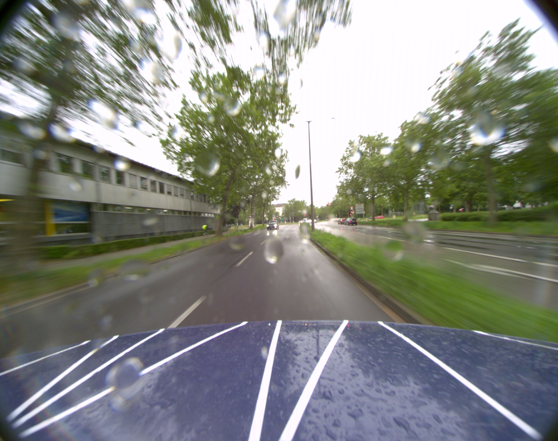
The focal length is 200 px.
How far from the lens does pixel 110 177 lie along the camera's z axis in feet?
60.5

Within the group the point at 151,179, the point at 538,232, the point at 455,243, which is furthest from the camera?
the point at 151,179

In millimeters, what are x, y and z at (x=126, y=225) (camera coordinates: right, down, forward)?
(-15947, 338, 20404)

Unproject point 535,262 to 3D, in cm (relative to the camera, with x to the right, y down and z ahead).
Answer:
(794, 124, 609)

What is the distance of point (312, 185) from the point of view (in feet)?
62.4

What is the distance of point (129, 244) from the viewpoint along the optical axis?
573 inches

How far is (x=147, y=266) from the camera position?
25.1 feet

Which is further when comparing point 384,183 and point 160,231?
point 384,183

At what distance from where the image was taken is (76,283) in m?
5.35

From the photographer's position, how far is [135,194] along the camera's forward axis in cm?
2110

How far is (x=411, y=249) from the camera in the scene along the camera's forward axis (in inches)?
364

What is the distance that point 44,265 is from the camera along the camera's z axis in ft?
18.1

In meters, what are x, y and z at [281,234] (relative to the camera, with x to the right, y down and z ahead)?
(0.14, 1.34, 21.65)

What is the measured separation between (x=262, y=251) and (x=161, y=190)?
871 inches

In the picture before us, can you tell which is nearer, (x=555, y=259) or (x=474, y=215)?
(x=555, y=259)

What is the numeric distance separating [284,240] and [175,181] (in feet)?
70.4

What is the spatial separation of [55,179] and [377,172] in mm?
29740

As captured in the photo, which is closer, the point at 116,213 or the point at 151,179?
the point at 116,213

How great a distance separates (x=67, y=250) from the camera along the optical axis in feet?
36.0

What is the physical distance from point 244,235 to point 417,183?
23.1 m

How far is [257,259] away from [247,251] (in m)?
2.32

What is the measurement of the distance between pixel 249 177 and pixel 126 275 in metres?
16.7

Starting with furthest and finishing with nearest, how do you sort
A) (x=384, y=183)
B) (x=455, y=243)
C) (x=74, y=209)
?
(x=384, y=183) → (x=74, y=209) → (x=455, y=243)
